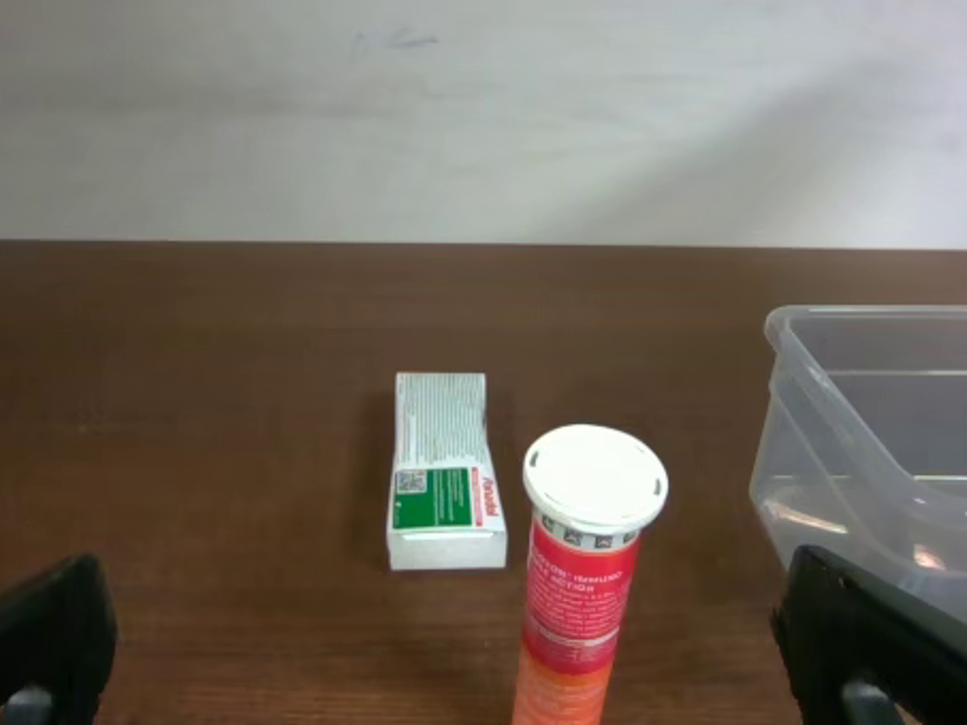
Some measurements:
(1) How far is the white cap beyond where the jaws currently end, along the gripper axis? Report lengths in centimetres.
Solution: 6.1
(2) Is the white cap right of the gripper or left of it?
Solution: right
(3) Robot, is the green-and-white box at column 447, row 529 under 10 cm from your finger tips? Reply YES or NO.
Solution: NO
